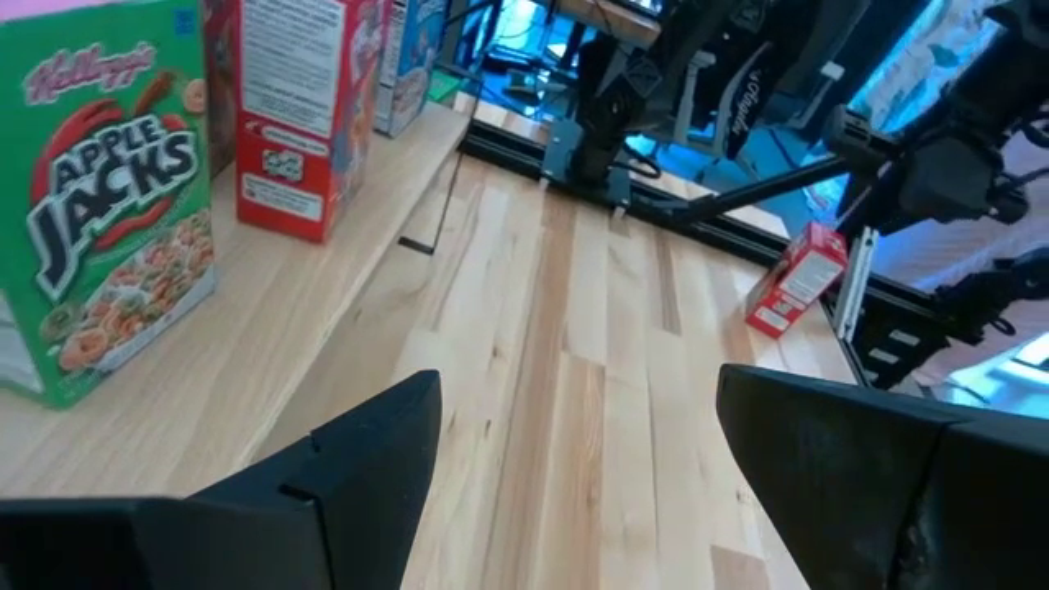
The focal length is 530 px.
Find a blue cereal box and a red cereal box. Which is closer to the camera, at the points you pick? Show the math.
Blue cereal box: at (402, 72), depth ≈ 34.1 cm
Red cereal box: at (807, 271), depth ≈ 55.1 cm
Compare the depths: 34.1 < 55.1
Closer: blue cereal box
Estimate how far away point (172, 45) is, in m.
0.149
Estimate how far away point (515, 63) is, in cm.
299.1
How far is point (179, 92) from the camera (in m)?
0.159
